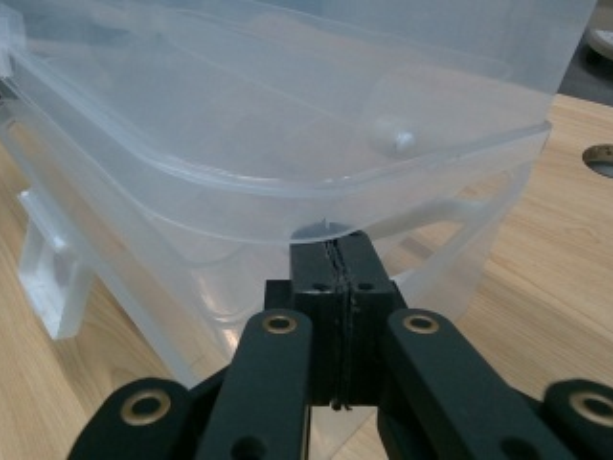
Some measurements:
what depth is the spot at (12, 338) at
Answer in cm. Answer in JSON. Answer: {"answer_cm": 26.9}
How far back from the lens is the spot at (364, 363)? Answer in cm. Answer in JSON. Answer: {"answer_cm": 8.4}
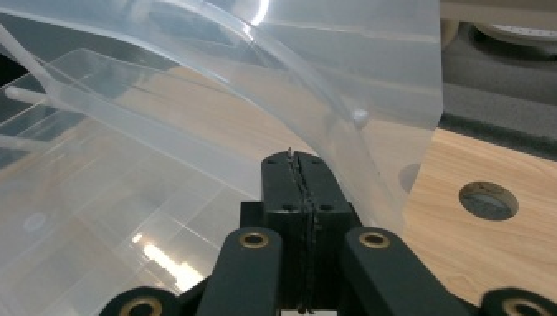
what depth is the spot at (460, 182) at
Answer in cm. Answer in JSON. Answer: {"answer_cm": 37.6}
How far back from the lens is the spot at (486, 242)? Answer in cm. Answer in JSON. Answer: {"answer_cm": 32.2}
